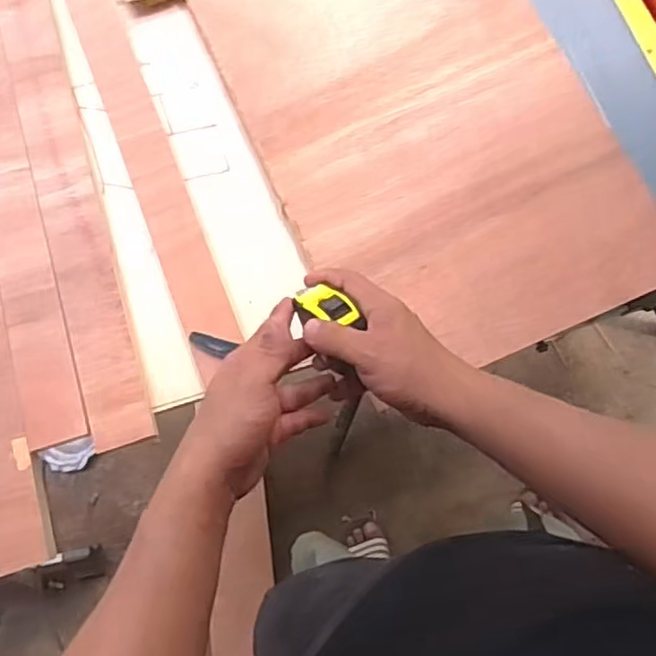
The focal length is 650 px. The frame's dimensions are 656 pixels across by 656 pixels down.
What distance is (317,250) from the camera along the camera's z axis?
0.622m

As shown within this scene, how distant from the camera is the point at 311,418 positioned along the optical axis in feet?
1.665

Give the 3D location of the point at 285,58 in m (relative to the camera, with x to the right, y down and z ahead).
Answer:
(-0.044, -0.281, 0.660)

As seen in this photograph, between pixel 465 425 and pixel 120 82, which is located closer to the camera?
pixel 465 425

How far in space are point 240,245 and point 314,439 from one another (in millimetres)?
827

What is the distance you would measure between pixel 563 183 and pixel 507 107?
0.100m

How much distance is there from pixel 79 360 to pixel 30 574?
94.2 cm

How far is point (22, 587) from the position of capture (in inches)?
52.74

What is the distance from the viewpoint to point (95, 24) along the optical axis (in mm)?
679

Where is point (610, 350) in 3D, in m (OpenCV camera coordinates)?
(0.628, 0.048, 1.499)

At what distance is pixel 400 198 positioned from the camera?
63.1 centimetres

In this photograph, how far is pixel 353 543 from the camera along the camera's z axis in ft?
4.493

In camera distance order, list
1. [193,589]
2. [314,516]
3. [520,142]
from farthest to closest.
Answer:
[314,516], [520,142], [193,589]

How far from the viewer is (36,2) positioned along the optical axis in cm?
67.5

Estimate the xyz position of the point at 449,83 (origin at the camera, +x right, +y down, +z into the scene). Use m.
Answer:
(0.125, -0.253, 0.665)

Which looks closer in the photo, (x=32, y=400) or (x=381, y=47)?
(x=32, y=400)

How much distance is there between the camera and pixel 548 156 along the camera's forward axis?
2.102 ft

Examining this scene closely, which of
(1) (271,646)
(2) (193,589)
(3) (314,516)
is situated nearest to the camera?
(2) (193,589)

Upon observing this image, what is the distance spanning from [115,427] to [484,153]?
1.442ft

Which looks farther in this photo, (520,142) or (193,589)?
(520,142)

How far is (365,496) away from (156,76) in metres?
1.050

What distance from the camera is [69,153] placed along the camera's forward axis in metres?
0.639

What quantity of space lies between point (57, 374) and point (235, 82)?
342 mm
